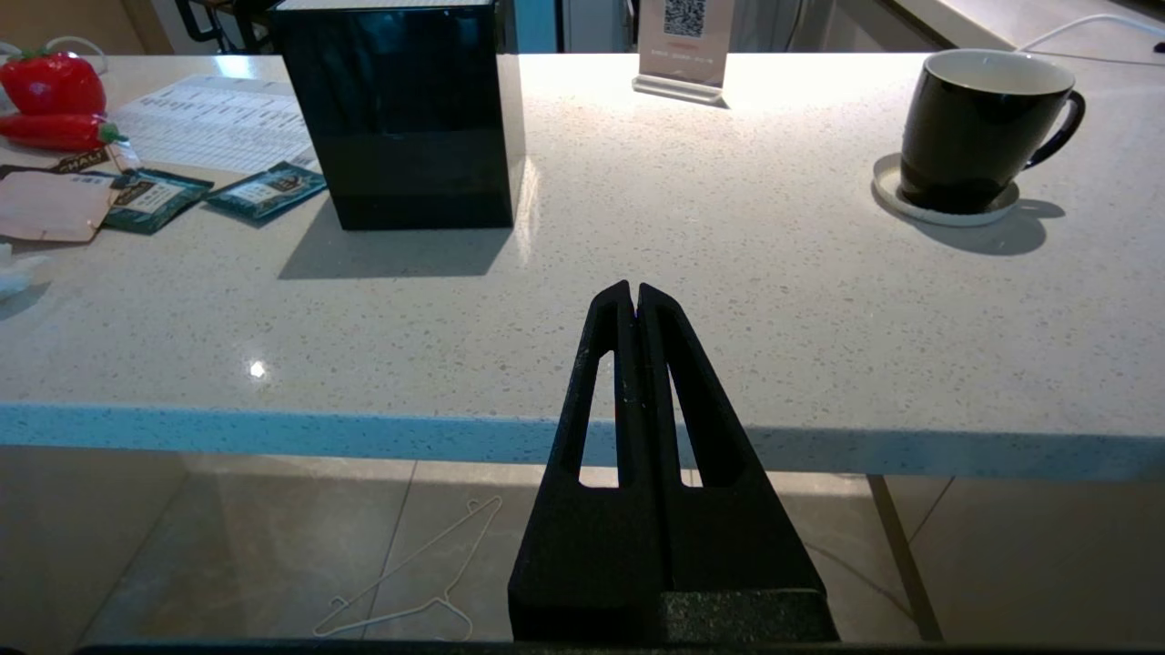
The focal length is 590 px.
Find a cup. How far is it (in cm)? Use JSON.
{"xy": [978, 128], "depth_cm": 40.1}
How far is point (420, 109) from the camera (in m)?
0.393
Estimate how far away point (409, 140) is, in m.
0.409
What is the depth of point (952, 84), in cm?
39.6
